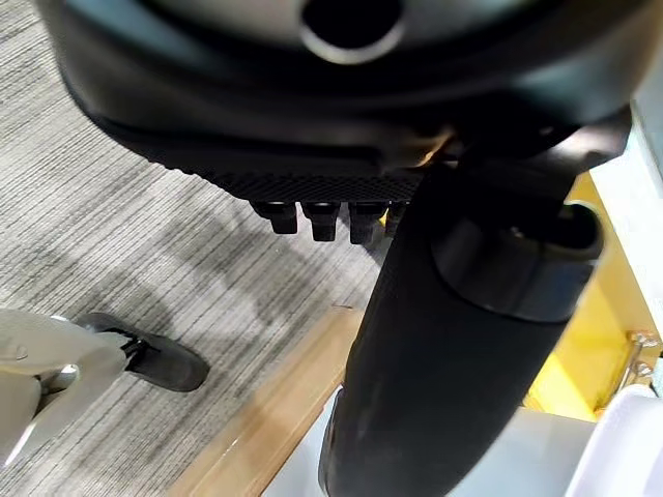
Which one is closer up, the spot at (342, 476) or the spot at (94, 313)? Reply in plain English.
Answer: Going with the spot at (342, 476).
Distance of the spot at (428, 167) from the lens? Reply in plain English.
Answer: About 65 mm.
Measure how far the spot at (342, 476) and the spot at (333, 464) are from each other. Reply in plain English.
Answer: Somewhere around 4 mm.
In terms of depth, which comes first from the camera: the spot at (88, 272) or the spot at (333, 464)? Reply in plain English.
Answer: the spot at (333, 464)
Where along the depth axis is the spot at (28, 471), counting from the camera? Reply in plain English.
Answer: Roughly 442 mm from the viewpoint.
How much distance separates the camera from the spot at (311, 329)? Reply in plain English.
Answer: It's 615 mm away.
